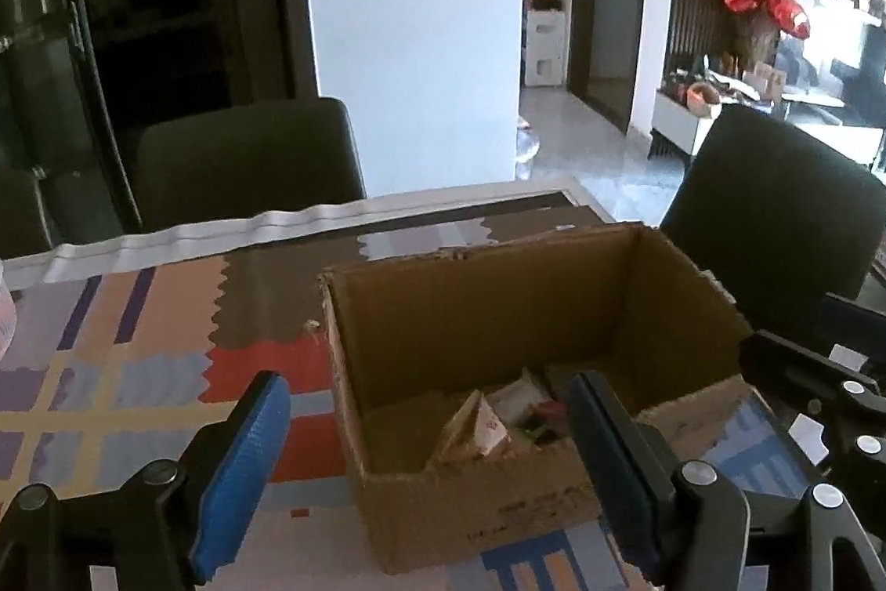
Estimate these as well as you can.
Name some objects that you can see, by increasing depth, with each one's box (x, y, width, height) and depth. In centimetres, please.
cardboard box: [321, 224, 429, 349], 33.5 cm
black chair: [135, 98, 231, 133], 71.7 cm

